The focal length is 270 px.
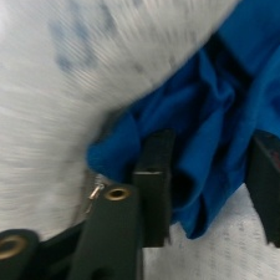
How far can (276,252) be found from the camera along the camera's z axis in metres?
0.109

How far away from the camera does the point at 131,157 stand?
0.278 feet

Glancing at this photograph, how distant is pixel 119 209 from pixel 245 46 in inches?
2.92

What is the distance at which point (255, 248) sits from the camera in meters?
0.111

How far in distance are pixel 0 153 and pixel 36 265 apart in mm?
96

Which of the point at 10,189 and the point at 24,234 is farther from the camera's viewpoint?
the point at 10,189

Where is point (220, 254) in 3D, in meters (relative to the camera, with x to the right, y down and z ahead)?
(0.035, 0.050, 0.113)

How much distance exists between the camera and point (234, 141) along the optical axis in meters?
0.089

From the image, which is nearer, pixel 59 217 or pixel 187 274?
pixel 187 274

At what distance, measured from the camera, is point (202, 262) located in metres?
0.113

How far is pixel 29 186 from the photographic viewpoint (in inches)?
5.33

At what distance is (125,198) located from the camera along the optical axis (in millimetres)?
63

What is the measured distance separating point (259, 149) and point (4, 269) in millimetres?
68

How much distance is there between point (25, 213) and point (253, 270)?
10.5 cm

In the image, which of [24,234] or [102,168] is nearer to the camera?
[24,234]

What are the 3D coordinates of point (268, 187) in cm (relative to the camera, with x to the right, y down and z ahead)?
(3.6, 1.3, 7.1)

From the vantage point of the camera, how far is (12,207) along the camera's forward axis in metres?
0.134

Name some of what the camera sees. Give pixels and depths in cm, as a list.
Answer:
- blue cloth (213,143): 8.2 cm
